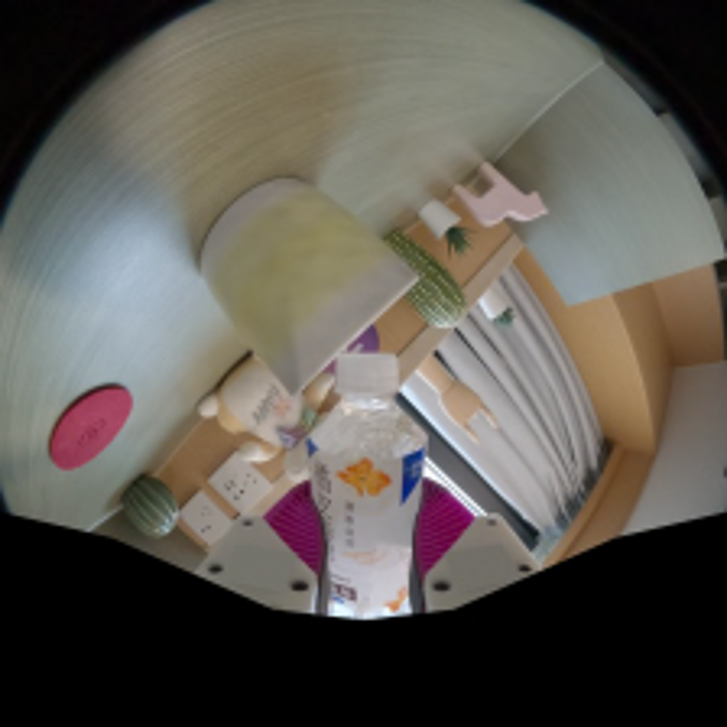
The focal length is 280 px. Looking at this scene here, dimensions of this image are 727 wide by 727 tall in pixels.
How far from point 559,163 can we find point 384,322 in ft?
1.61

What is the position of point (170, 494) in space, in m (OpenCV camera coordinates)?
(-0.301, 0.205, 0.324)

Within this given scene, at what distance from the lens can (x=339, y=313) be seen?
0.10 m

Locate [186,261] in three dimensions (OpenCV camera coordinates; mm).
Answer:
(-87, -49, 112)

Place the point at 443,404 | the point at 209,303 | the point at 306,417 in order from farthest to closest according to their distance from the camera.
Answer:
the point at 443,404, the point at 306,417, the point at 209,303

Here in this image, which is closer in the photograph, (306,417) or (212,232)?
(212,232)

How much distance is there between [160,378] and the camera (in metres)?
0.18

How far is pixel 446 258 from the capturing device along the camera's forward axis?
1.748 feet

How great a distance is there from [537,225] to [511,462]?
0.82 meters

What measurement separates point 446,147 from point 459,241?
0.23 meters

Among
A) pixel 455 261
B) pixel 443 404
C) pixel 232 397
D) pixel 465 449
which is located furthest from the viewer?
pixel 465 449

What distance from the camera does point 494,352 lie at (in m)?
0.85

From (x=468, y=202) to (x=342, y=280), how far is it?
1.553ft

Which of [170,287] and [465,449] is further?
[465,449]

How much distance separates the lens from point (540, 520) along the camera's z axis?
104.0 cm

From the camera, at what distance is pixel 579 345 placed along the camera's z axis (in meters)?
0.92

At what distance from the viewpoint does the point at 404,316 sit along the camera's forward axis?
1.651 ft

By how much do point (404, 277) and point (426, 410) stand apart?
80.4cm

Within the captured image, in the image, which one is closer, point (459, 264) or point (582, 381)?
point (459, 264)

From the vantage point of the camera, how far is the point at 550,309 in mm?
942

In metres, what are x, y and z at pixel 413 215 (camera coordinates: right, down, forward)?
(0.084, -0.251, 0.435)

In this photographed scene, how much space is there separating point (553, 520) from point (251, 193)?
164.4 centimetres

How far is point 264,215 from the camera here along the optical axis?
4.09 inches
